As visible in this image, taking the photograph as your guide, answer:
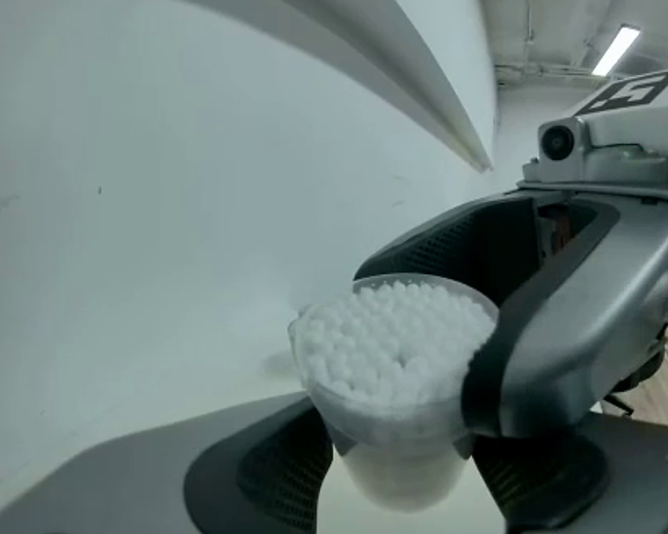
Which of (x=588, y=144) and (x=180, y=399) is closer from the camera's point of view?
(x=588, y=144)

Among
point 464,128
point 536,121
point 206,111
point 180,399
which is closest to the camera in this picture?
point 180,399

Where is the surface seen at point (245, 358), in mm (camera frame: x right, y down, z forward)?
(-153, 152, 410)

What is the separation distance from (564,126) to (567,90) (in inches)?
202.48

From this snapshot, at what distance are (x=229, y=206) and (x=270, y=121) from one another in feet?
0.61

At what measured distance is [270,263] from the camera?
1.709 feet

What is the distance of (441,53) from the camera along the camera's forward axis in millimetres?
696

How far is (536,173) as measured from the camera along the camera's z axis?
0.323ft

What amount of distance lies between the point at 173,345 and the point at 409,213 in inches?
39.19

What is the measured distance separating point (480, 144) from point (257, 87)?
2177mm

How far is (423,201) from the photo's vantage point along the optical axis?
4.031 feet

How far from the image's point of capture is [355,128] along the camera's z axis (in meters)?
0.67

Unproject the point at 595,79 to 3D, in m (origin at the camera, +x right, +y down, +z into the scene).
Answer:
(3.695, -2.972, 1.826)

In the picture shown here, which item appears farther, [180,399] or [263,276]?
[263,276]

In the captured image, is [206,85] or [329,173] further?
[329,173]

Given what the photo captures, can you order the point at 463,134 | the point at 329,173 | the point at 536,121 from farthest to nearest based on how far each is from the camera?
the point at 536,121 > the point at 463,134 > the point at 329,173

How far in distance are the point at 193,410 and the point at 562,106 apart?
5256 mm

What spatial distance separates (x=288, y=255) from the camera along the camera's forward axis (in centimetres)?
55.7

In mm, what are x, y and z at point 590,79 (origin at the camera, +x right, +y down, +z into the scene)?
(3655, -2994, 1892)

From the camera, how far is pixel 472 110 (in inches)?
51.31

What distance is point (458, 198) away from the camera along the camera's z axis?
1927 millimetres

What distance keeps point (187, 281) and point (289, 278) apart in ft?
0.75

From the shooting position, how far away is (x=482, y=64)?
1.58 meters
